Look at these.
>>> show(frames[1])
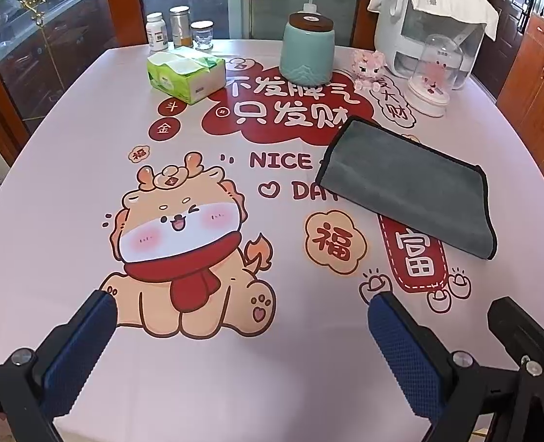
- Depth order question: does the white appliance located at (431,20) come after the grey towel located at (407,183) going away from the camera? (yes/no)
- Yes.
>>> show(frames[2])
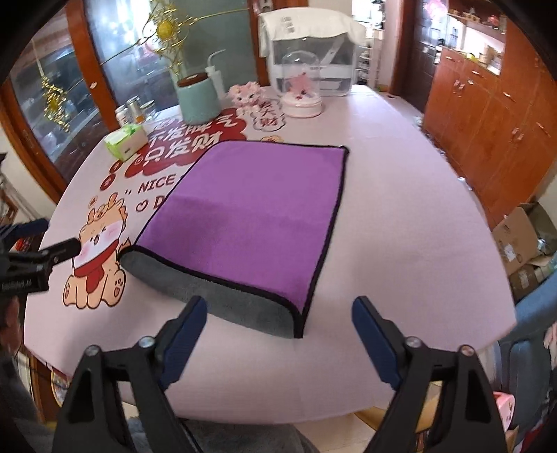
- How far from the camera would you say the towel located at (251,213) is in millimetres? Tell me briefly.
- Approximately 311 millimetres.
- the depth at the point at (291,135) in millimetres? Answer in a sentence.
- I'd estimate 425 millimetres.
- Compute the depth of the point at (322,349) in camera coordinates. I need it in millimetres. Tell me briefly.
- Around 212 millimetres.
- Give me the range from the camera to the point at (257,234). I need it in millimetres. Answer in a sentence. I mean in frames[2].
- I'd say 292 millimetres.
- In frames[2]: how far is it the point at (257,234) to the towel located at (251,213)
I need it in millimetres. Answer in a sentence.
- I get 39 millimetres.
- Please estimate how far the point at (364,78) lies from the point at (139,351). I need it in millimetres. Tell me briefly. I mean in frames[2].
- Estimated: 3560 millimetres.
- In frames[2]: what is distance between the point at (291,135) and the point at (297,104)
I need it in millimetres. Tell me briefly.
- ~98 millimetres
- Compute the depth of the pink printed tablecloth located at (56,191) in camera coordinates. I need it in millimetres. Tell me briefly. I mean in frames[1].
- Depth: 386 millimetres.
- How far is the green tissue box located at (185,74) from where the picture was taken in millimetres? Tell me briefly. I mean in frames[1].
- 467 millimetres.
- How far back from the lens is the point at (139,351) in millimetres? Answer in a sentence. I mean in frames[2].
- I'd estimate 66 millimetres.
